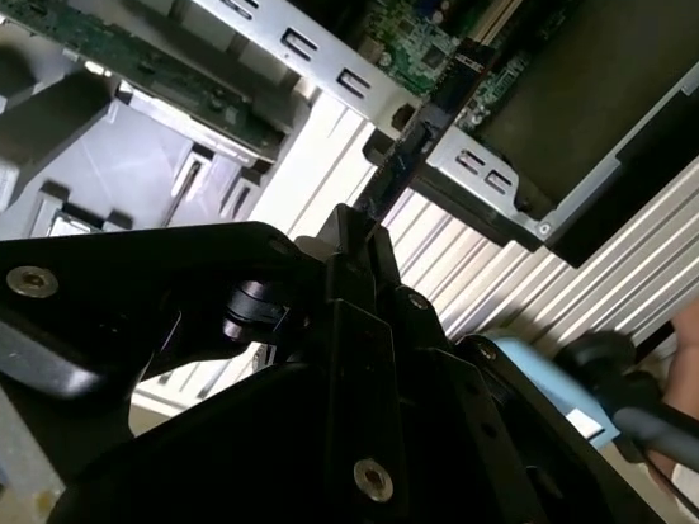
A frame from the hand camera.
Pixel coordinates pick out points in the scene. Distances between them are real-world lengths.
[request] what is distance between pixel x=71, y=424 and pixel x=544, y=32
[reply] 0.340 meters.
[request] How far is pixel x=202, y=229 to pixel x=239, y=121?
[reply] 0.199 meters.
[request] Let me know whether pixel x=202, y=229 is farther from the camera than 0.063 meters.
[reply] Yes.
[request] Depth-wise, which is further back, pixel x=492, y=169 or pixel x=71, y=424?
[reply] Pixel x=492, y=169.
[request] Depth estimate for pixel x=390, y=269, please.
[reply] 0.135 meters.
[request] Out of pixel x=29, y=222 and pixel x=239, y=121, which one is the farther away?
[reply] Pixel x=29, y=222.
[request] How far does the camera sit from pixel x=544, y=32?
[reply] 0.316 meters.
